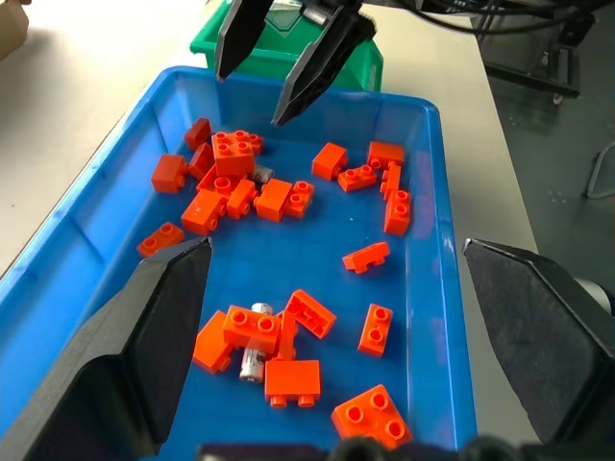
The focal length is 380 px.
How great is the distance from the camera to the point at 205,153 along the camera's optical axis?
1.017 ft

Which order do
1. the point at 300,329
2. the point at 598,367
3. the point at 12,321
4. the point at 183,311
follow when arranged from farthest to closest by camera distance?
the point at 300,329, the point at 12,321, the point at 183,311, the point at 598,367

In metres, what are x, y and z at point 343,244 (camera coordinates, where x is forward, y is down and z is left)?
(0.277, 0.008, -0.026)

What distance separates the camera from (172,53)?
0.445 m

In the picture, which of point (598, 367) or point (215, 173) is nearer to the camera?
point (598, 367)

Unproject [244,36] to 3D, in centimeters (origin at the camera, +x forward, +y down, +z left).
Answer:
(25.1, -13.2, 4.2)

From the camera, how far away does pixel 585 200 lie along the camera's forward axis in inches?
54.36

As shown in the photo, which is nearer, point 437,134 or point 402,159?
point 437,134

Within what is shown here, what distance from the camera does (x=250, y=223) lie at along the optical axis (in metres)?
0.284

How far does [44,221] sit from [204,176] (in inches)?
4.75

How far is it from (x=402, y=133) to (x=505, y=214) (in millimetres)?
108

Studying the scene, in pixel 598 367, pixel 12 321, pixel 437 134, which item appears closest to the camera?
pixel 598 367

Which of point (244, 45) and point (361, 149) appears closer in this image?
point (244, 45)

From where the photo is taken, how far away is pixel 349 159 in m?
0.332

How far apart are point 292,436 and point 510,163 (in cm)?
30.3

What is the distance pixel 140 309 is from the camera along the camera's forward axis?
0.212 feet

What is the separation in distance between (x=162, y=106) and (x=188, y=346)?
267 mm

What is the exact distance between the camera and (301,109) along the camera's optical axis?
239 mm

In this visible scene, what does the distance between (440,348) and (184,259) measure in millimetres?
147

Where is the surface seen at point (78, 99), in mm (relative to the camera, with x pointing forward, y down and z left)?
(378, -136, 232)

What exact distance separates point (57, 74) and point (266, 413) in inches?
16.52

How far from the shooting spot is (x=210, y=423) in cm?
20.1

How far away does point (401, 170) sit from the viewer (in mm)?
317
